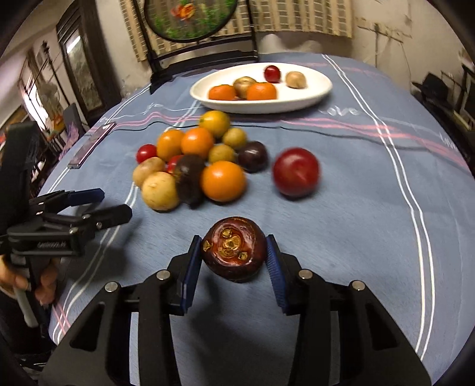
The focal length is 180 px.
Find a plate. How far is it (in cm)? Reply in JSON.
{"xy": [291, 99], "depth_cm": 20.0}
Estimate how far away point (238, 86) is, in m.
0.26
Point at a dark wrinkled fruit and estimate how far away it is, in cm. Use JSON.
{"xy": [234, 246], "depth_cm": 10.6}
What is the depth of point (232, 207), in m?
0.16
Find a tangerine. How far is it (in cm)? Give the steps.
Pixel: (223, 180)
Edges: (203, 191), (243, 171)
Apparent size = sqrt((243 - 203)^2 + (191 - 171)^2) = 45 px
Real size ≈ 3.7 cm
Depth = focal length * real size / apparent size = 180 * 3.7 / 45 = 14.8 cm
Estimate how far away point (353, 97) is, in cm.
24.2
